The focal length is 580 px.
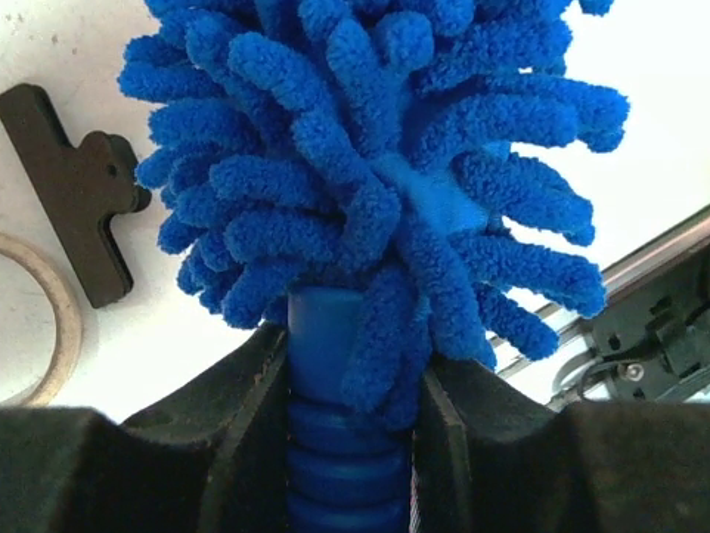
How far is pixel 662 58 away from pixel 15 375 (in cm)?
36.8

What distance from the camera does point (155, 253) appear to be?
0.870 ft

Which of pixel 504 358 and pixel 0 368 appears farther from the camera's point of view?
pixel 504 358

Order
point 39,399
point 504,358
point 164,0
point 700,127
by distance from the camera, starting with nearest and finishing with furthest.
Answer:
point 164,0, point 39,399, point 504,358, point 700,127

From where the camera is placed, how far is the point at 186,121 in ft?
0.315

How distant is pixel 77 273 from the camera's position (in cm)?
25.3

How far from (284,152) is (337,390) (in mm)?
40

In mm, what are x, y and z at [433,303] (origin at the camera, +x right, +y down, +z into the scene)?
(13, 6, 96)

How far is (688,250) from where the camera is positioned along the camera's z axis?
32.4 centimetres

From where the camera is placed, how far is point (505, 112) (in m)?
0.092

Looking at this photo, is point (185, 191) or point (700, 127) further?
point (700, 127)

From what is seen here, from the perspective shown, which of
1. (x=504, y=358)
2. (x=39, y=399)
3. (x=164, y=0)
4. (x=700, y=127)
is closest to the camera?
(x=164, y=0)

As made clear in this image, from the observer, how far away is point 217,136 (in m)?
0.096

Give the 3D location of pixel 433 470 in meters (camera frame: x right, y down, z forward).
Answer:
(0.011, 0.030, 0.086)

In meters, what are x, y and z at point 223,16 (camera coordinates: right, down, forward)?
(-0.021, -0.040, 0.092)

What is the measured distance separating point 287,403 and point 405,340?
2.6cm

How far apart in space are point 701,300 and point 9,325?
1.152ft

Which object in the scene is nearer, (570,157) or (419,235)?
(419,235)

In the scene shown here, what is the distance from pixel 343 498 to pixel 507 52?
0.250 ft

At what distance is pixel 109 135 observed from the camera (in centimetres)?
25.1

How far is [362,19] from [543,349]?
66 mm

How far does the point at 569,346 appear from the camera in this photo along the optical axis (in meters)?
0.315

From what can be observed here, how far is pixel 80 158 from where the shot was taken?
24.1 centimetres
